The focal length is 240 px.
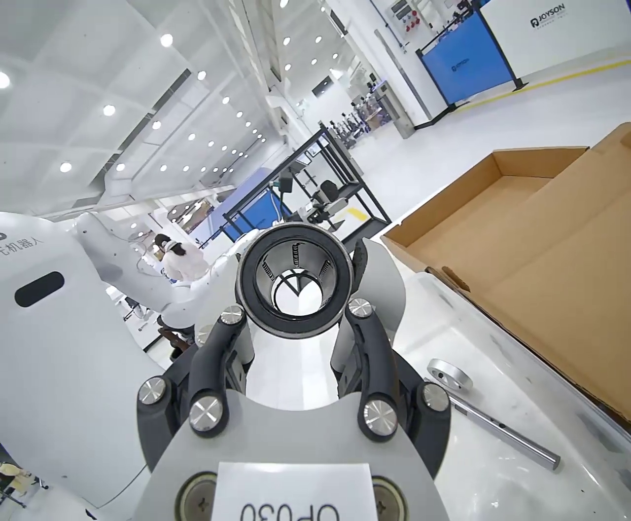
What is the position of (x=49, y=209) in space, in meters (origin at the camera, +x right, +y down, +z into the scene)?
(-4.087, -0.754, 3.772)

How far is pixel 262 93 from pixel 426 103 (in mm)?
3653

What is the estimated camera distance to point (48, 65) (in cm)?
228.0

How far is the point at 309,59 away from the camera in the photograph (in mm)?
5211

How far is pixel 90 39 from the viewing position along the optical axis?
7.896 feet

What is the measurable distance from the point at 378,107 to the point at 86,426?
19.459 feet

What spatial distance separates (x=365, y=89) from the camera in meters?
5.083

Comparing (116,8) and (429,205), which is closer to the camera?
(429,205)

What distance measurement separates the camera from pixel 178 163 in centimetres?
548.1

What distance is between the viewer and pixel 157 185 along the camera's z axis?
5372 mm

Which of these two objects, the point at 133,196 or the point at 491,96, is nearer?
the point at 491,96

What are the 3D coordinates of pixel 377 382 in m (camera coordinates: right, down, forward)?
(0.022, 0.035, 0.065)

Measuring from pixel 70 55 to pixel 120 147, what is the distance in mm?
1875

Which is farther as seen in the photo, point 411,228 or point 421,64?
point 421,64

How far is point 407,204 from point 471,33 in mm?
2563

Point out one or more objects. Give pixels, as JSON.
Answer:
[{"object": "bearing", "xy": [340, 290]}]

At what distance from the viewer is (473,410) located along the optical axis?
25.4cm

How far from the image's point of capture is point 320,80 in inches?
212.77
